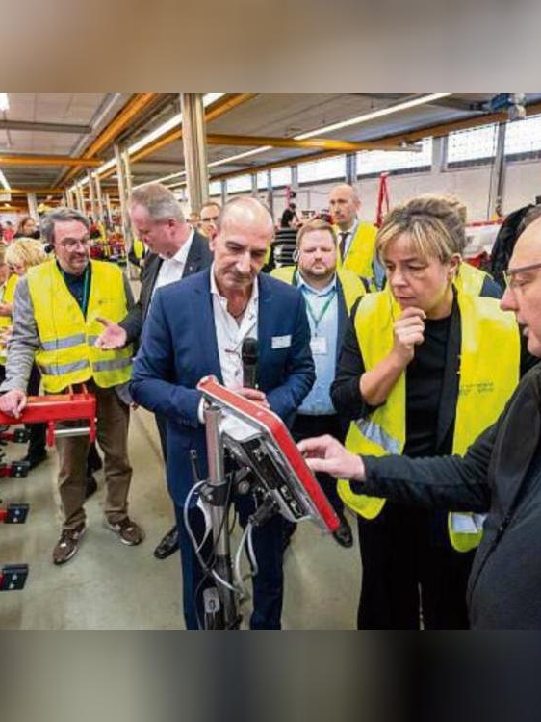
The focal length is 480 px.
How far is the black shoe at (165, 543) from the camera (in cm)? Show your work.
Opposite edges: (177, 528), (153, 555)
Actual span across the line of sight ≈ 19.1 cm
Span in the image = √((177 - 153)² + (555 - 528)²) = 36 px
Distance = focal length × actual span / span in the image = 480 × 19.1 / 36 = 254.7 cm
